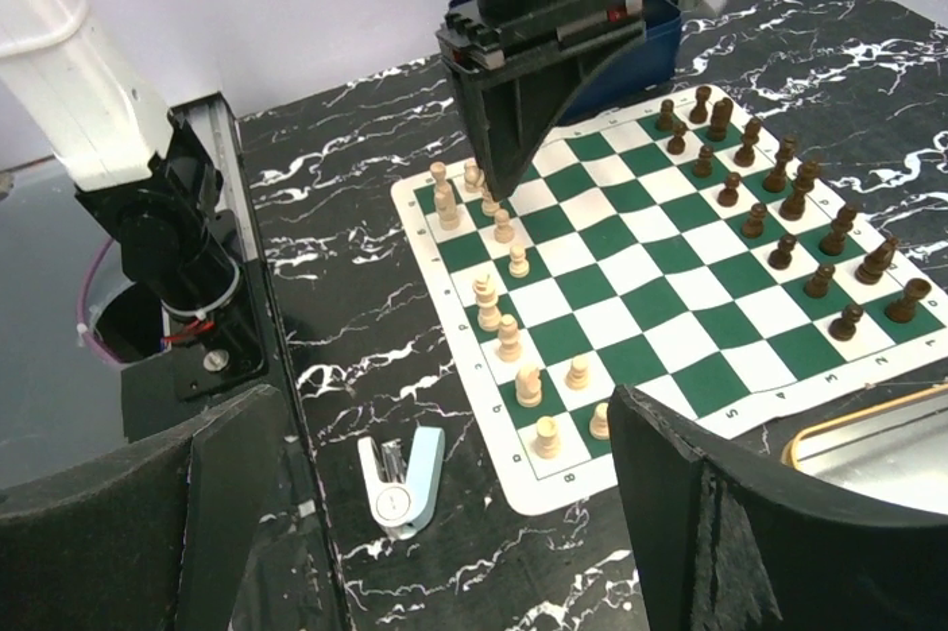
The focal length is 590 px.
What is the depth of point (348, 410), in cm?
41.1
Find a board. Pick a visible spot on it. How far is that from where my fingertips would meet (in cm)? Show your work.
Where the fingertips would meet: pixel (442, 399), depth ≈ 14.9 cm
Board: pixel (652, 293), depth ≈ 43.3 cm
Ahead = object depth - fingertip depth = 43.3 - 14.9 = 28.4 cm
Right of the fingertips ≈ 14.0 cm
Down from the fingertips ≈ -4.5 cm
Total distance = √(ahead² + right² + down²) = √(28.4² + 14.0² + (-4.5)²) = 32.0 cm
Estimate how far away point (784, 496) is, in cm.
7.6
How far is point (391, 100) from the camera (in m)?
0.63
